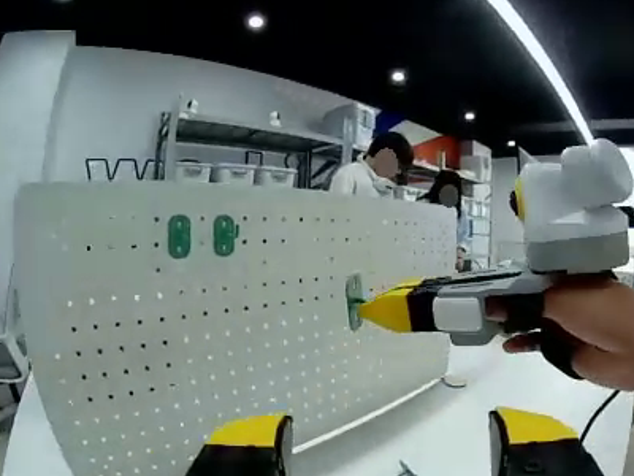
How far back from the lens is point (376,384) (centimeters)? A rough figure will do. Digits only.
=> 52
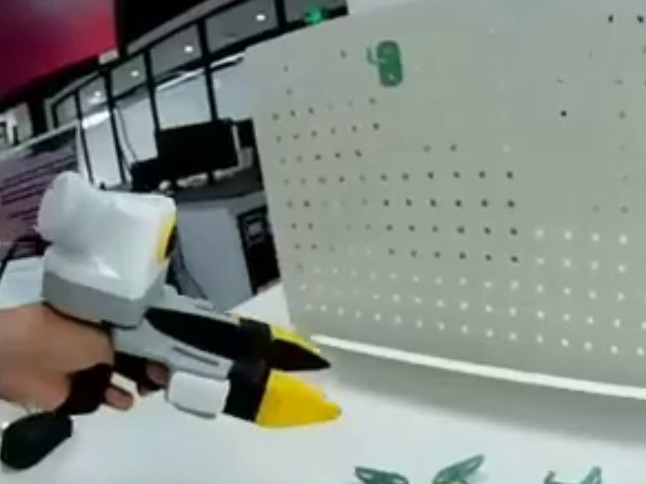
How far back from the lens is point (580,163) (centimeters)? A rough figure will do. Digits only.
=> 34
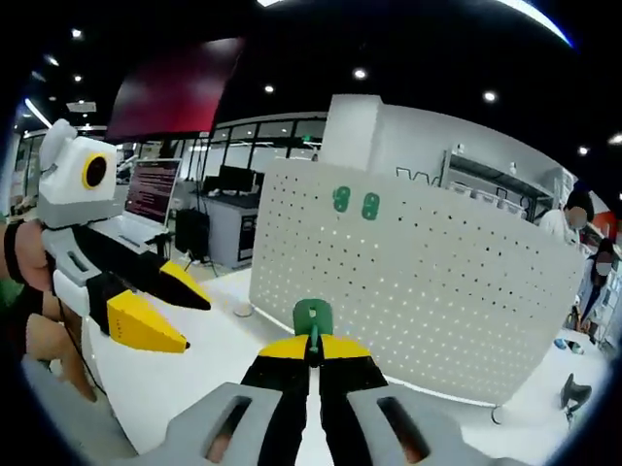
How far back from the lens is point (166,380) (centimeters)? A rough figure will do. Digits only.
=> 22
